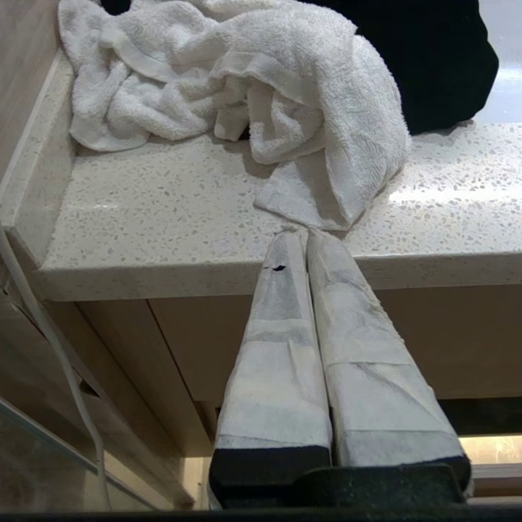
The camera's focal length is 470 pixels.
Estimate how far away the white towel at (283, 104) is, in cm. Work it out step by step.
Physical span ≈ 29.0 cm
Edge pixels: (59, 26), (407, 148)
Span in the image = √((407 − 59)² + (148 − 26)²) = 369 px
Depth = focal length × physical span ÷ span in the image = 470 × 29.0 ÷ 369 = 36.9 cm
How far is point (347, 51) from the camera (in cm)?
30.3
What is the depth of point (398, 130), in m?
0.322
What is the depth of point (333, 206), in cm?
31.6
